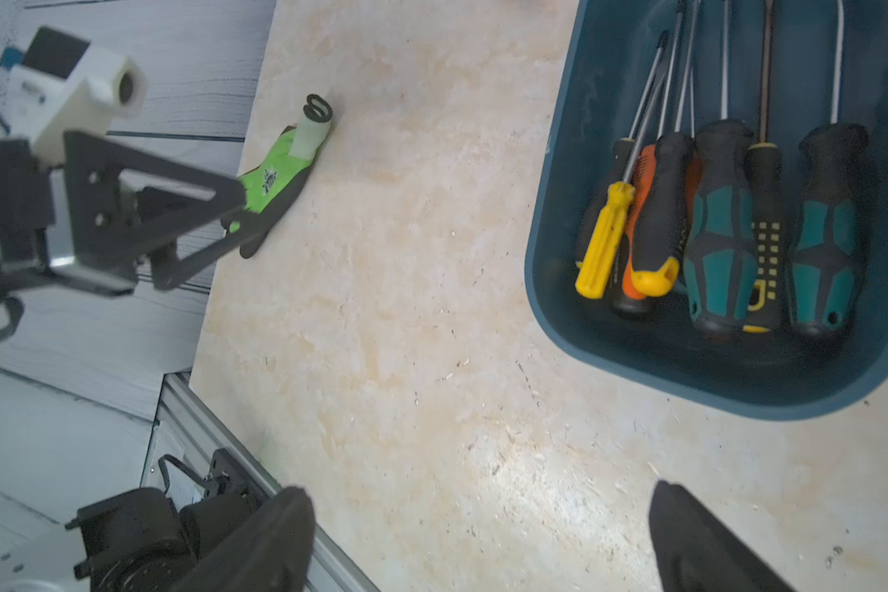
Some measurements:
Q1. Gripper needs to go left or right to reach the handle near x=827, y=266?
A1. Right for the handle near x=827, y=266.

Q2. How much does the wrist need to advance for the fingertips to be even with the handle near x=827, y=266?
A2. Close to 107 mm.

